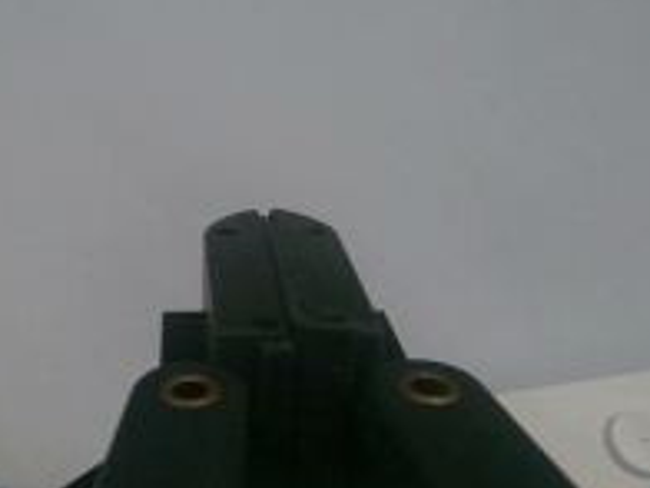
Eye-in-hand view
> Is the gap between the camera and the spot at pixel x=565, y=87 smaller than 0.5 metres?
Yes
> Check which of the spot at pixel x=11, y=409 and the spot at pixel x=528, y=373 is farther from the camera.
The spot at pixel x=528, y=373
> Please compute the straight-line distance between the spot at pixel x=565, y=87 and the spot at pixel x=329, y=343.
0.253 metres
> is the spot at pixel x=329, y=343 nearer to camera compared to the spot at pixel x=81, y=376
Yes
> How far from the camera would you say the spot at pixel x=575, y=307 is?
0.241 metres
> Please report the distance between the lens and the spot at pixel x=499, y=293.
0.238 metres
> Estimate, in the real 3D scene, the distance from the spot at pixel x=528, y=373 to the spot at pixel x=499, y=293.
0.027 metres
